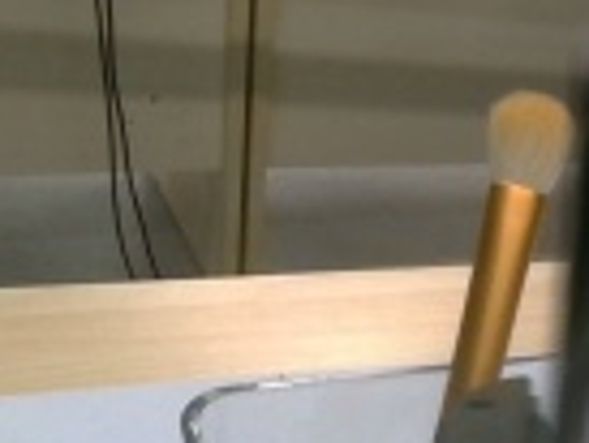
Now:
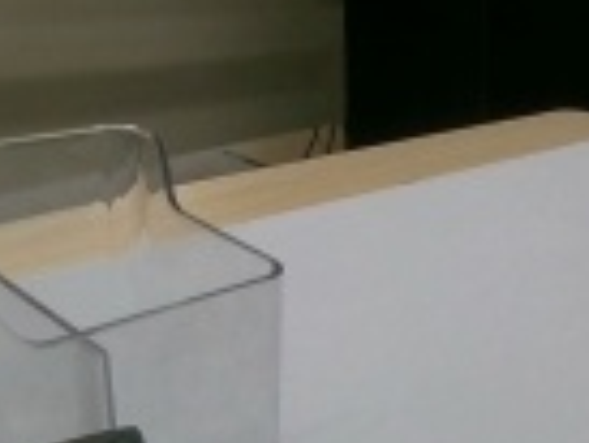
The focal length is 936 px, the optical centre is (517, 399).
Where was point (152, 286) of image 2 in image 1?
out of view
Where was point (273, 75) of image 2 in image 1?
out of view
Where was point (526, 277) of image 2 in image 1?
out of view
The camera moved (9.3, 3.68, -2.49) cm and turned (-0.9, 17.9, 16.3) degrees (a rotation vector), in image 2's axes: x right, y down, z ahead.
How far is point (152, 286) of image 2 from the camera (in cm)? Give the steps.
Match in image 1: out of view, so can't triangulate
Depth by eye ≈ 22.3 cm
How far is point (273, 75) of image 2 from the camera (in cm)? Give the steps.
Match in image 1: out of view, so can't triangulate
Depth by eye ≈ 185.5 cm
